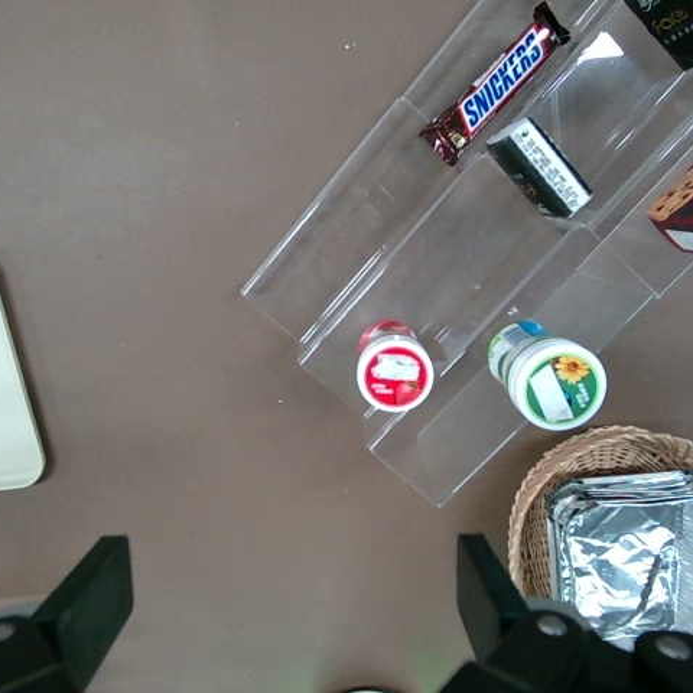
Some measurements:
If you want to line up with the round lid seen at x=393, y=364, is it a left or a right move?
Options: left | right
right
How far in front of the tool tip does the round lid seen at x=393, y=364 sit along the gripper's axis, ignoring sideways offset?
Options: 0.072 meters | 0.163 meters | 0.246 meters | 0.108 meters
0.246 meters
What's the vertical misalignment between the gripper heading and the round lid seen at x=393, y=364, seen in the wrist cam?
Up: 0.010 meters
